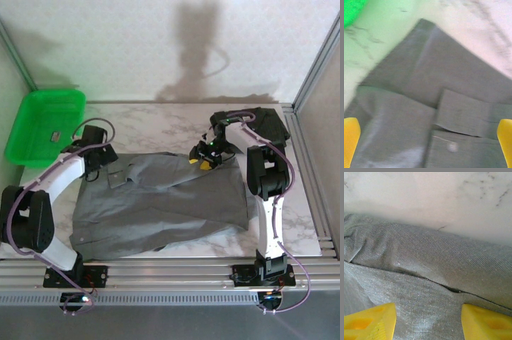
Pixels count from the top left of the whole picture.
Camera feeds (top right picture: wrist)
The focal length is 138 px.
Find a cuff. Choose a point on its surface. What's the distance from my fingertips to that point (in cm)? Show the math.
Where the fingertips would meet: at (428, 126), depth ≈ 9.5 cm
Cuff: at (462, 117), depth ≈ 18.7 cm
Forward = object depth - fingertip depth = 18.7 - 9.5 = 9.2 cm
Right of the fingertips ≈ 4.8 cm
Down from the fingertips ≈ 1.7 cm
Distance = sqrt(forward^2 + right^2 + down^2) = sqrt(9.2^2 + 4.8^2 + 1.7^2) = 10.5 cm
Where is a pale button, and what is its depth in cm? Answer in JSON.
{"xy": [452, 147], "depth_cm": 18.1}
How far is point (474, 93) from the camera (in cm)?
19.1
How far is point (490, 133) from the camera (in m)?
0.193
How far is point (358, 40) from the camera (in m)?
0.171
